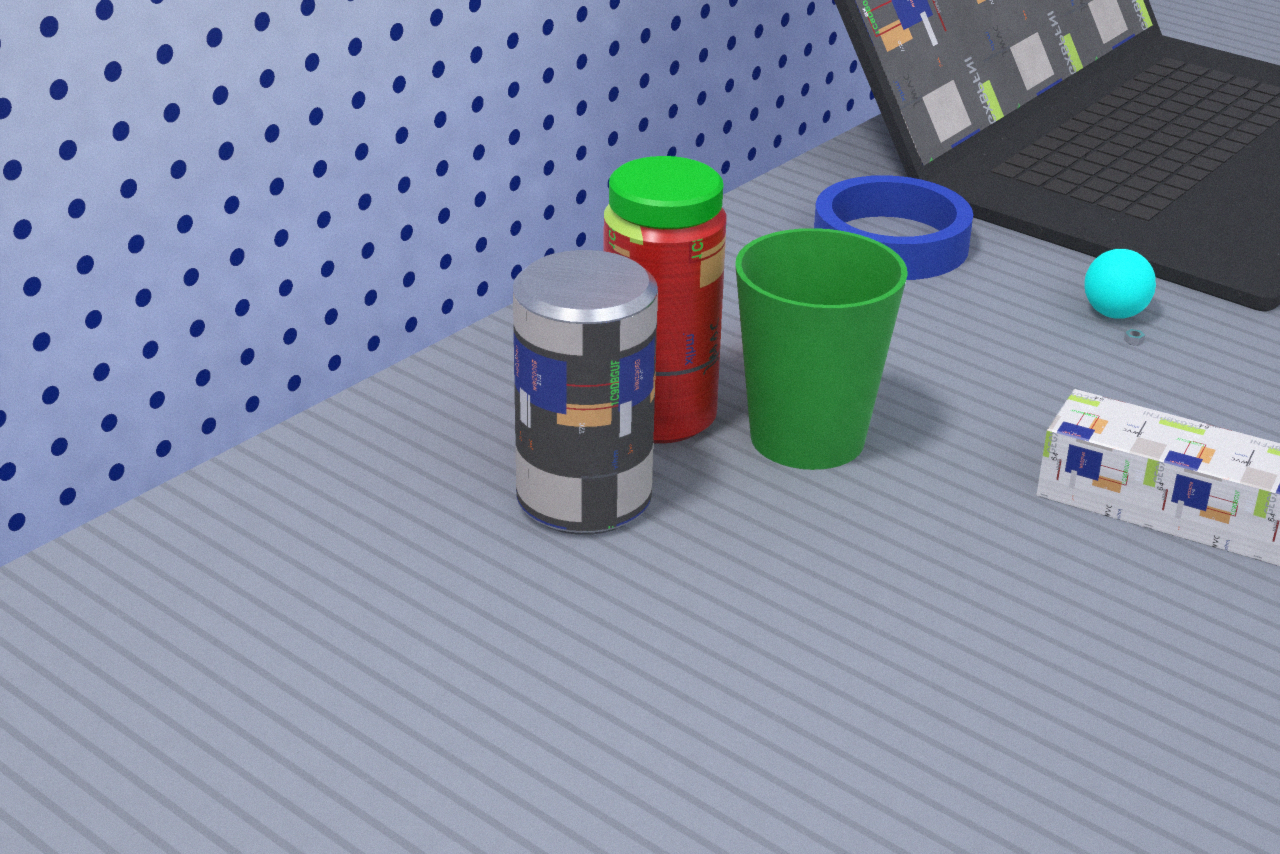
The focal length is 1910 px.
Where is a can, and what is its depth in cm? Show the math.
Pixel: (584, 390)
Edge pixels: (585, 250), (585, 534)
Size in pixels = 534 - 250 = 284 px
Real size ~ 13.4 cm
Distance from the camera = focal length * real size / size in pixels = 1910 * 13.4 / 284 = 90.1 cm
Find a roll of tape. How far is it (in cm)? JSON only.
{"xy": [905, 205], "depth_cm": 120.0}
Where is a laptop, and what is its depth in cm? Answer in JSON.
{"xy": [1087, 130], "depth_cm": 129.9}
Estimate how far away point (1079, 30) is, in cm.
137.8
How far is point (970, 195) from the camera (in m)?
1.207
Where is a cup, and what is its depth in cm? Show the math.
Pixel: (815, 345)
Edge pixels: (817, 228), (837, 466)
Size in pixels = sqrt((837 - 817)**2 + (466 - 228)**2) = 239 px
Real size ~ 12.1 cm
Distance from the camera = focal length * real size / size in pixels = 1910 * 12.1 / 239 = 96.7 cm
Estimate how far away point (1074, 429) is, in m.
0.922
